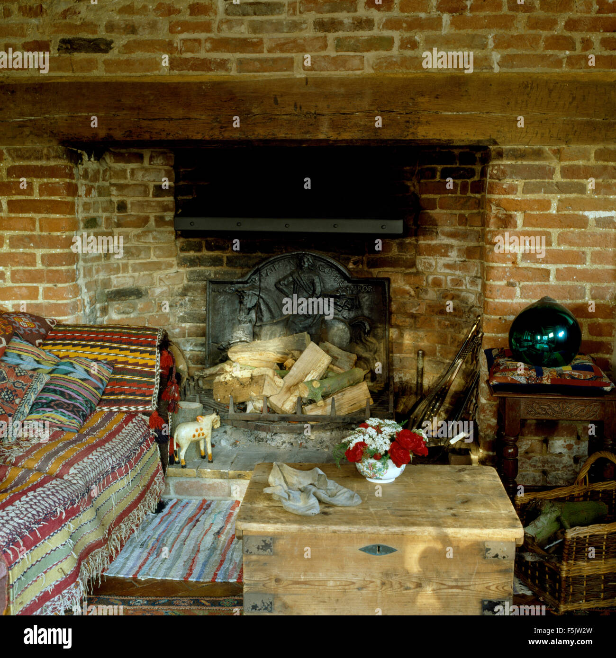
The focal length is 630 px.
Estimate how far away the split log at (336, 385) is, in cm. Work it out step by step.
Opposite edges: (299, 389), (364, 371)
True size ≈ 37.1 cm
Size in the image = √((364 − 299)² + (389 − 371)²) = 67 px
Distance from the camera = focal length × true size / size in the image = 630 × 37.1 / 67 = 348.9 cm
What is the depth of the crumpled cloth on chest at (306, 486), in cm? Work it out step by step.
Opposite edges: (263, 489), (360, 502)
True size ≈ 34.1 cm
Size in the image = √((360 − 263)² + (502 − 489)²) = 98 px
Distance from the camera = focal length × true size / size in the image = 630 × 34.1 / 98 = 219.2 cm
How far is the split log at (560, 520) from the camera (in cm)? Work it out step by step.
Opposite edges: (529, 535), (600, 501)
True size ≈ 32.0 cm
Size in the image = √((600 − 529)² + (535 − 501)²) = 79 px
Distance from the camera = focal length × true size / size in the image = 630 × 32.0 / 79 = 255.2 cm
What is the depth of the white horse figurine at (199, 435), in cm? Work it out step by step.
Opposite edges: (210, 414), (210, 462)
True size ≈ 24.1 cm
Size in the image = 462 − 414 = 48 px
Distance from the camera = focal length × true size / size in the image = 630 × 24.1 / 48 = 316.3 cm
